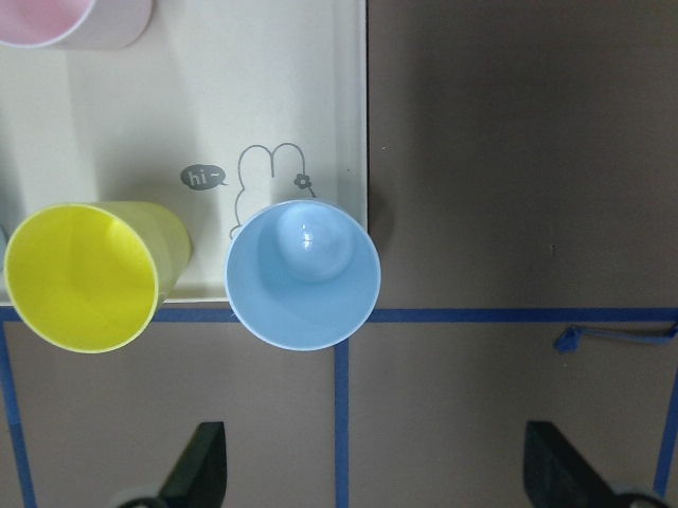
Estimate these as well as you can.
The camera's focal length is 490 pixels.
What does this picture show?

It shows colourful cups and a white tray on a brownish surface with blue tape lines, seen from above your gripper.

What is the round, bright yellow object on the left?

A yellow cup

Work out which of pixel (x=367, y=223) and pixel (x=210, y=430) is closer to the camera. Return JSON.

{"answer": "pixel (x=210, y=430)"}

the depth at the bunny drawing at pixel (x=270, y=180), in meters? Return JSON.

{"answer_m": 0.311}

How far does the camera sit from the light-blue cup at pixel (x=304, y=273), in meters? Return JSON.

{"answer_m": 0.320}

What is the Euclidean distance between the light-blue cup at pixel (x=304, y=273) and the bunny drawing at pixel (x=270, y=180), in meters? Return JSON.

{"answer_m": 0.064}

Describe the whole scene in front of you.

Several plastic cups are on or at the edge of a white tray with a simple cartoon drawing on it. The tray rests on a brownish-grey surface marked with strips of blue tape. Two dark gripper fingers show at the bottom of the view.

